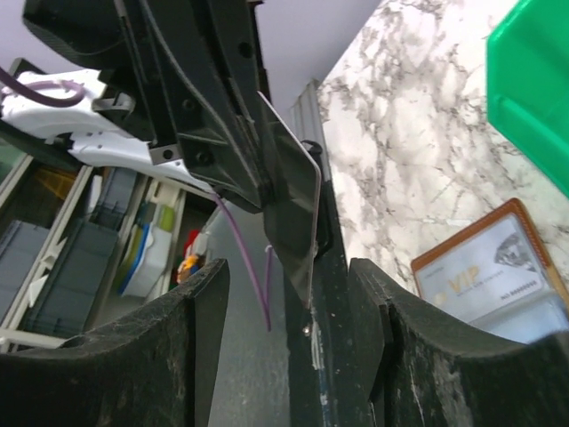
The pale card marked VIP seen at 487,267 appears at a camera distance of 0.26 m.
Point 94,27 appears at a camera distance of 0.23 m.
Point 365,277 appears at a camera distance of 0.11 m.
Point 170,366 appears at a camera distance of 0.08 m.
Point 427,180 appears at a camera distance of 0.36 m.
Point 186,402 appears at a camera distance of 0.09 m.
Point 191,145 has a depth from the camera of 0.22 m.
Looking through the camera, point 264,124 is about 0.18 m away.
